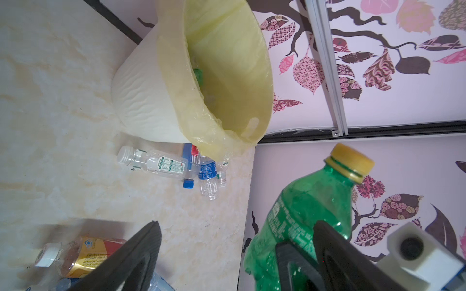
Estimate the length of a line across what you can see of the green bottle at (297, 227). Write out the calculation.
Physical size ≈ 15.8 cm
Endpoints: (246, 271), (373, 164)
Size in pixels = √((373 - 246)² + (271 - 164)²) = 166 px
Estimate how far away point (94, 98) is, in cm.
35.3
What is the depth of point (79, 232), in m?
0.321
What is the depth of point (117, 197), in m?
0.376
